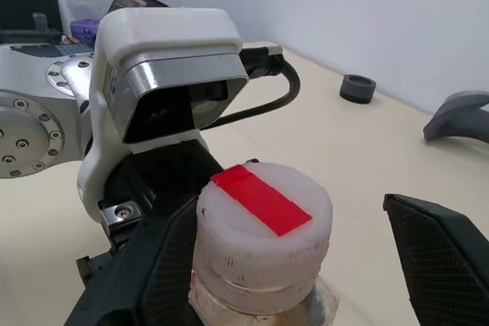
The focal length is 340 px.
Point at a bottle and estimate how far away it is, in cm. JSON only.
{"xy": [262, 300], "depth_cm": 9.8}
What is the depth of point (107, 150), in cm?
13.5
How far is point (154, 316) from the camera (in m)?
0.062
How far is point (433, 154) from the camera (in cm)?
49.8
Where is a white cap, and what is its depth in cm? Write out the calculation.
Position in the image: (258, 271)
Edges: (198, 234), (328, 243)
Apparent size = √((328 − 198)² + (243 − 234)²) = 130 px
Physical size ≈ 3.7 cm
Depth = focal length × physical size ÷ apparent size = 340 × 3.7 ÷ 130 = 9.7 cm
